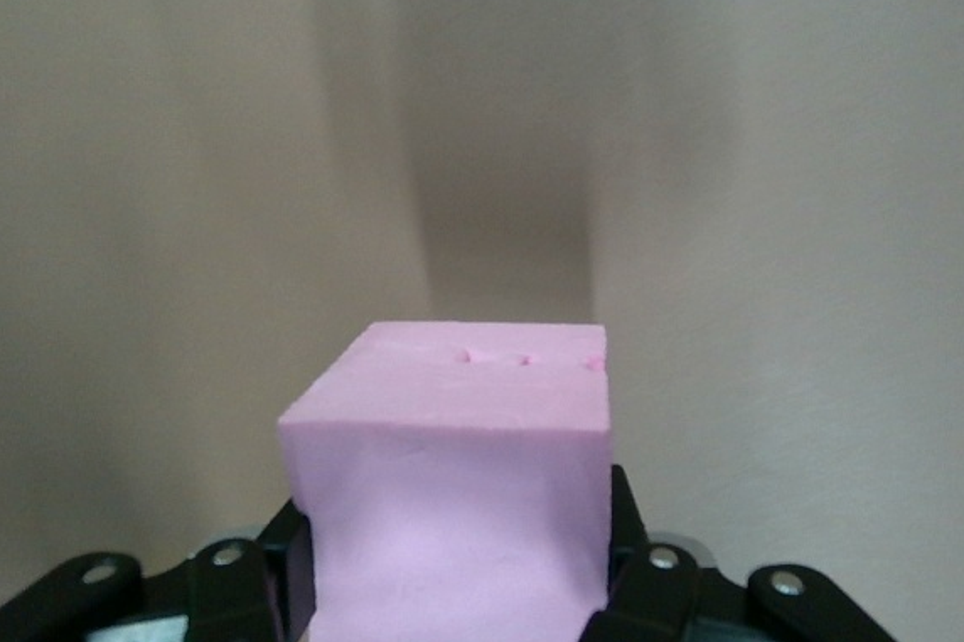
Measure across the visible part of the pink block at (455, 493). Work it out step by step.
Real span ≈ 5.9 cm
Edge pixels: (294, 493), (609, 493)
Span in pixels = 609 - 294 = 315 px
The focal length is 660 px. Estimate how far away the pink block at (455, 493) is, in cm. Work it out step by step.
Depth = focal length * real span / span in pixels = 660 * 5.9 / 315 = 12.4 cm
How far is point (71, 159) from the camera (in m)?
0.30
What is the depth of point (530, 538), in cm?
11.9
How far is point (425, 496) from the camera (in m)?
0.12
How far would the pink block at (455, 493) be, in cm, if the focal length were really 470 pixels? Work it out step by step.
Depth = focal length * real span / span in pixels = 470 * 5.9 / 315 = 8.8 cm
